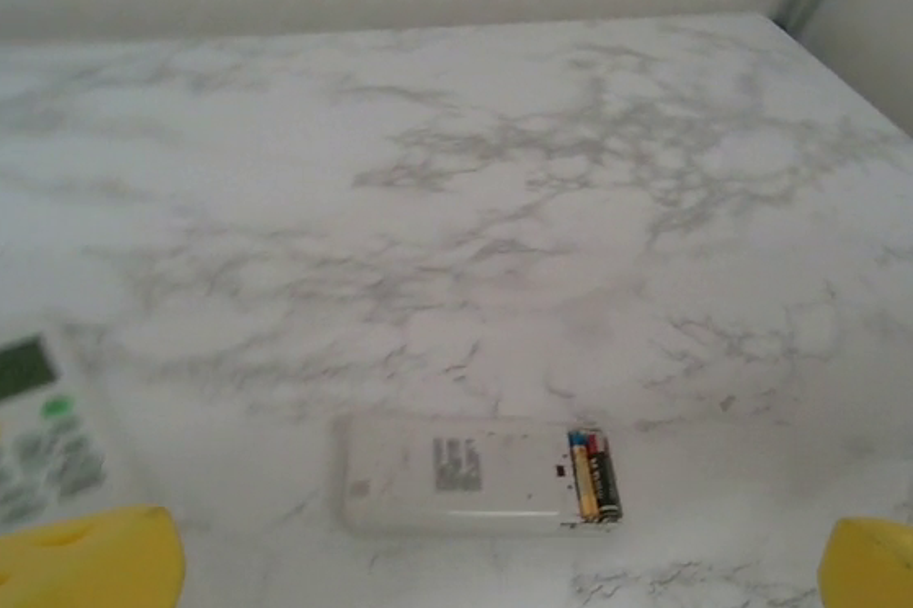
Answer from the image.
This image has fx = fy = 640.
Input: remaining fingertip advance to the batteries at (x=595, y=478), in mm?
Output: Around 165 millimeters.
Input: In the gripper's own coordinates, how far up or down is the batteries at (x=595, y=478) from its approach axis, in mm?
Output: Down: 130 millimeters.
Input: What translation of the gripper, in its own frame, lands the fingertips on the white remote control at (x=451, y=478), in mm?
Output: Left: 23 millimeters / down: 115 millimeters / forward: 146 millimeters.
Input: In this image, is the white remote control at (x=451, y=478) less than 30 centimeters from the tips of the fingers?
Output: Yes.
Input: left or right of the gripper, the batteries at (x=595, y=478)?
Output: Right.
